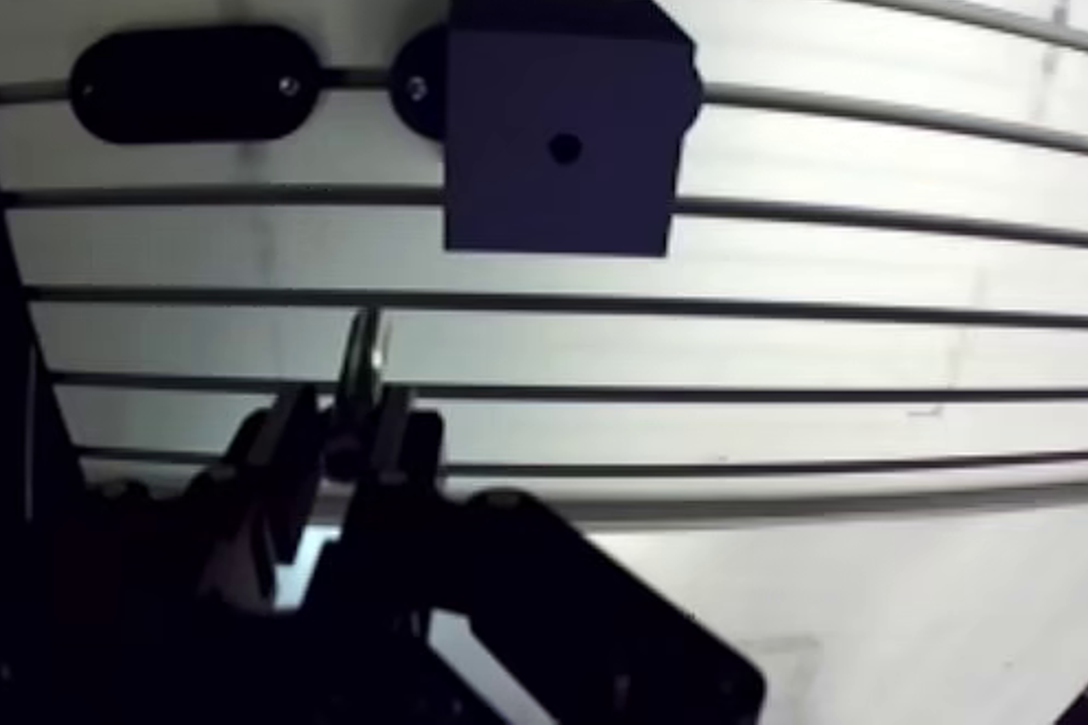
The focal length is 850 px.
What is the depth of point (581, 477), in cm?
43.1
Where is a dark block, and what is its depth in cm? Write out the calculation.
Pixel: (572, 75)
Edge pixels: (447, 118), (689, 126)
Apparent size = √((689 - 447)² + (126 - 118)²) = 242 px
Actual size ≈ 7.5 cm
Distance from the camera = focal length × actual size / apparent size = 850 × 7.5 / 242 = 26.3 cm
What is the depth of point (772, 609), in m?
0.484
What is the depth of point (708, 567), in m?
0.459
